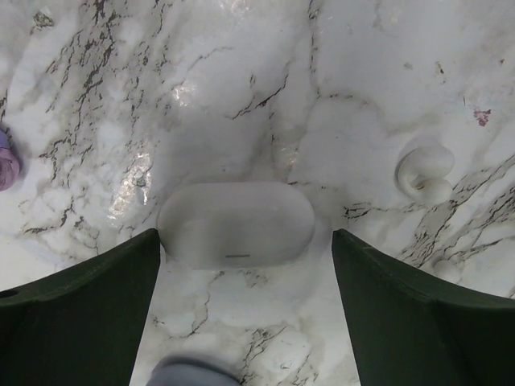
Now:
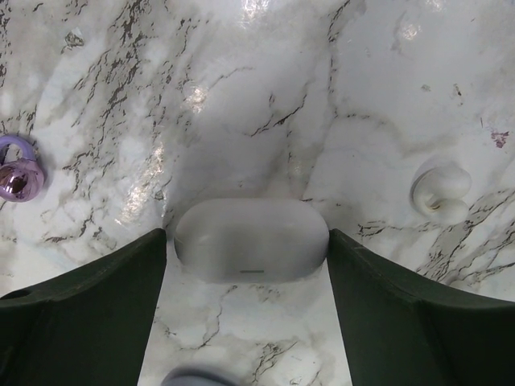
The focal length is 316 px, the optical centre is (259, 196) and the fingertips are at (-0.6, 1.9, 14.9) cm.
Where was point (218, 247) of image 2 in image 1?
[203, 233]
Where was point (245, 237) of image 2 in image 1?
[228, 221]
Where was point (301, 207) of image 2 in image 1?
[286, 190]
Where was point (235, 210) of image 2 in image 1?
[218, 194]
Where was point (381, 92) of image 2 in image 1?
[364, 70]
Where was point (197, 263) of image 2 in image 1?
[182, 250]
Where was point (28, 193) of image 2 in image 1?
[3, 183]
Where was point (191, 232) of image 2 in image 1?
[175, 218]
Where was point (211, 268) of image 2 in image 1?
[197, 255]
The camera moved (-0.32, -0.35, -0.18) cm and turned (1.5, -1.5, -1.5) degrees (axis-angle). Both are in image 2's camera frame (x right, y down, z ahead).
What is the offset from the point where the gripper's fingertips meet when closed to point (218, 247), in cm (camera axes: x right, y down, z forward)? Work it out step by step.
Same point in image 1: (203, 233)
Lens distortion: small
Without the rotation = (203, 233) rotated by (-1.5, 1.5, 1.5) degrees = (210, 240)
Disparity in x = 210 − 218 = -8 px, too small to triangulate
Depth by eye ≈ 12.9 cm
Right of the camera = (x − centre x) × depth ÷ focal length = (218 − 259) × 12.9 ÷ 316 = -1.7 cm
Down from the camera = (y − centre y) × depth ÷ focal length = (247 − 196) × 12.9 ÷ 316 = 2.1 cm
From the fingertips = (right, down, depth) − fingertips = (-1.7, 2.1, 12.9) − (-0.6, 1.9, 14.9) = (-1.1, 0.2, -2.0) cm
Between the fingers? maybe
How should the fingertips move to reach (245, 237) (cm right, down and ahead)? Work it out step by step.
Same point in image 1: (228, 221)
Lens distortion: small, but the shift is too small to rely on once the turn is undone
Depth by eye ≈ 12.9 cm
Right of the camera = (x − centre x) × depth ÷ focal length = (245 − 259) × 12.9 ÷ 316 = -0.6 cm
Down from the camera = (y − centre y) × depth ÷ focal length = (237 − 196) × 12.9 ÷ 316 = 1.7 cm
From the fingertips = (right, down, depth) − fingertips = (-0.6, 1.7, 12.9) − (-0.6, 1.9, 14.9) = (0.0, -0.2, -2.0) cm
Between the fingers? maybe
